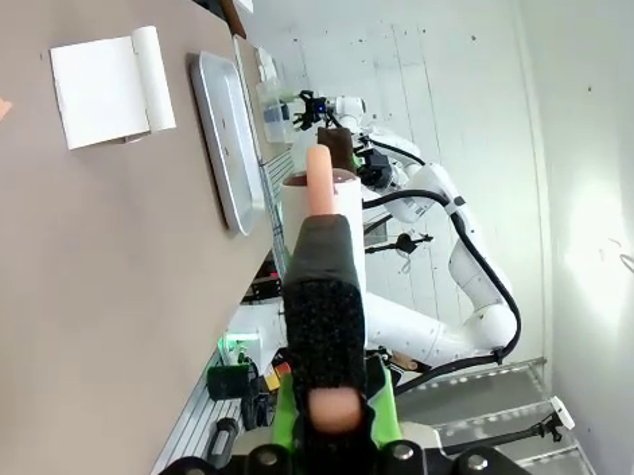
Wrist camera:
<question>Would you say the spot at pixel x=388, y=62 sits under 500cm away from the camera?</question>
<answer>Yep.</answer>
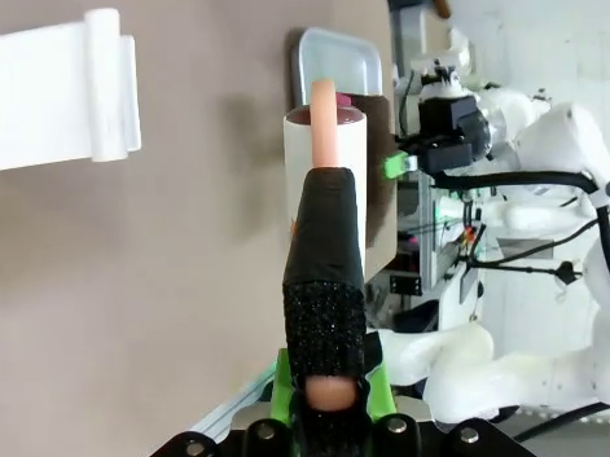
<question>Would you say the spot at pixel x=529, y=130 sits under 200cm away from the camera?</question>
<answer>Yep.</answer>
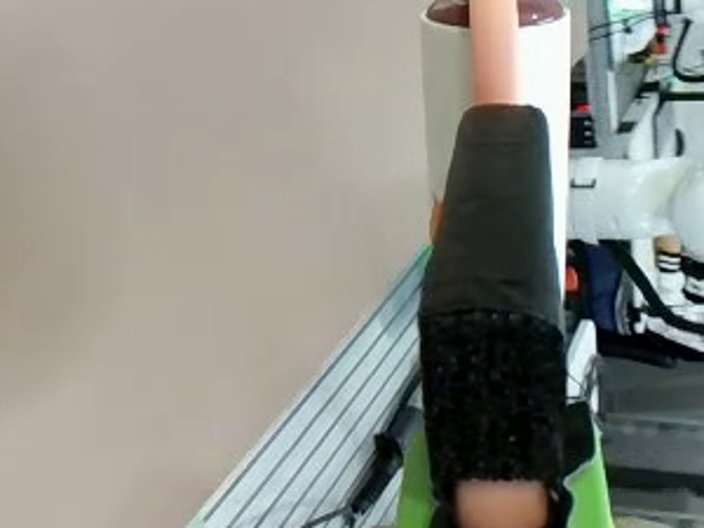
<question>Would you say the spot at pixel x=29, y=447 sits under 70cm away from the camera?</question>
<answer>Yep.</answer>
